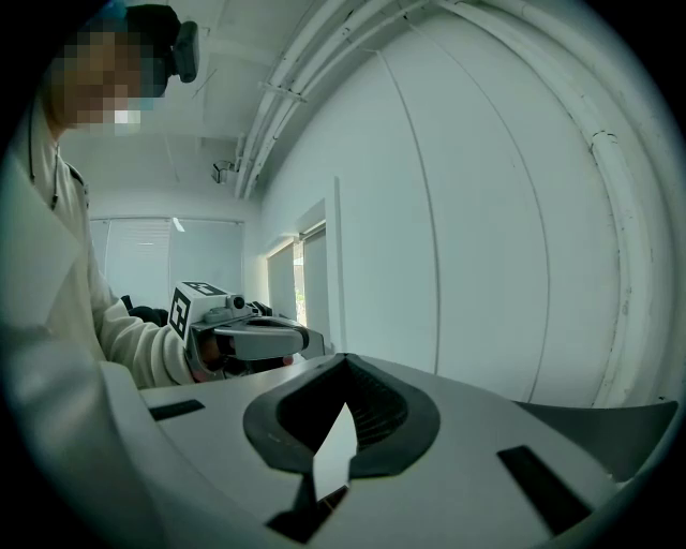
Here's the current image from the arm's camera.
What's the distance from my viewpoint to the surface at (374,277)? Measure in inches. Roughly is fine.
roughly 25 in
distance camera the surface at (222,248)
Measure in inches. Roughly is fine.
roughly 86 in
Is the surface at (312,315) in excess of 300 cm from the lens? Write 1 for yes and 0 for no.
0
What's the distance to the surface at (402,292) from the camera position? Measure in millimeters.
roughly 550 mm
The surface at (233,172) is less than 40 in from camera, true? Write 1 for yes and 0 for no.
0
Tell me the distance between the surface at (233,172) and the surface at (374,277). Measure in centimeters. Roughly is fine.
roughly 272 cm
